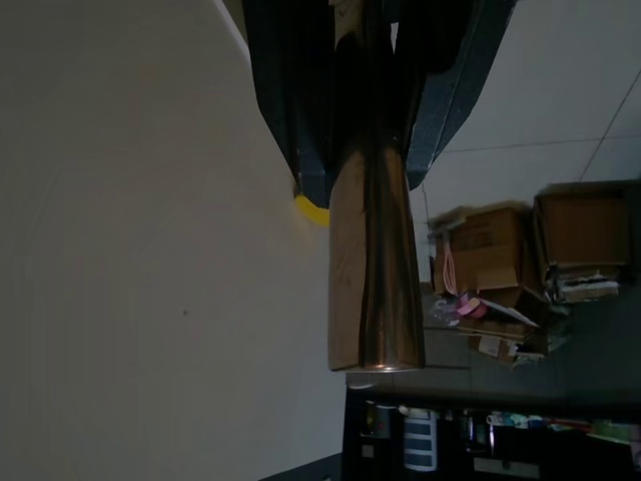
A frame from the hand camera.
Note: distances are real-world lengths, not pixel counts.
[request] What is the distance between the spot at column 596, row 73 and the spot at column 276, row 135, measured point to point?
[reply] 44.1 inches
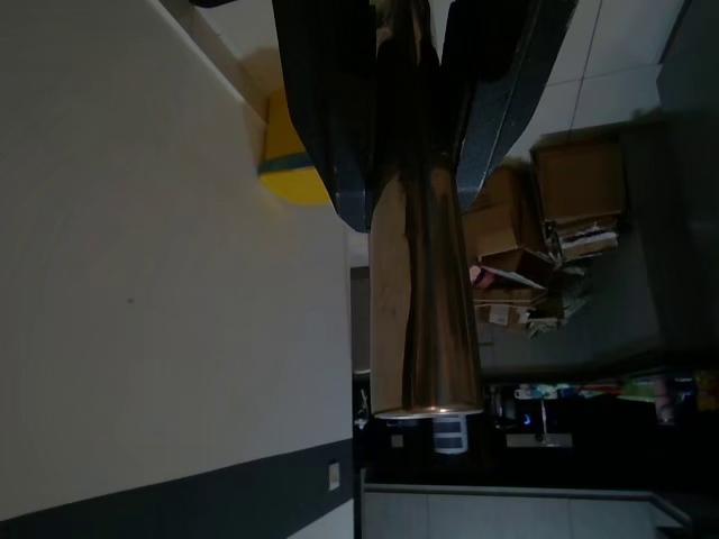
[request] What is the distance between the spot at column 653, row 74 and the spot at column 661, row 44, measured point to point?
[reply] 4.3 inches
